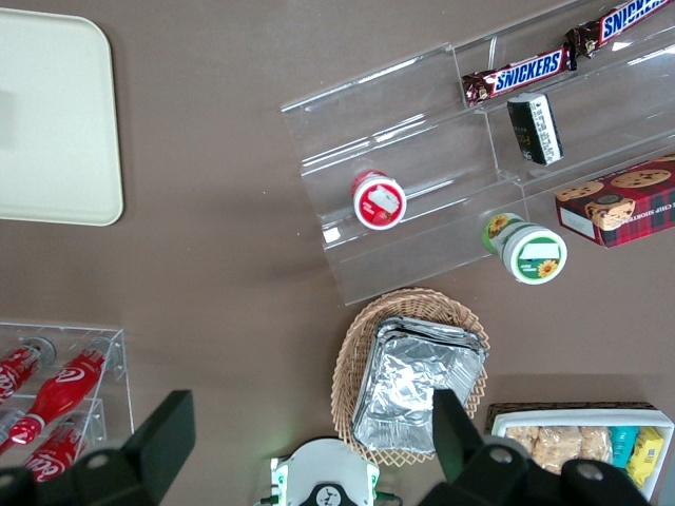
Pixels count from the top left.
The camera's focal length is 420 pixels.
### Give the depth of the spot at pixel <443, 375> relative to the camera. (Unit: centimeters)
Approximately 58 cm.

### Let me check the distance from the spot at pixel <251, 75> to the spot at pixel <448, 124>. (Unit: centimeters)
Approximately 26 cm.

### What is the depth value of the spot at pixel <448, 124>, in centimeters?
Approximately 56 cm.

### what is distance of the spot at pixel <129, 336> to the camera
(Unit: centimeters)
Approximately 64 cm.

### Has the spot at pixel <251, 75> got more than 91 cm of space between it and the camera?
No.

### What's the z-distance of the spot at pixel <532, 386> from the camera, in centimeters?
Approximately 69 cm.

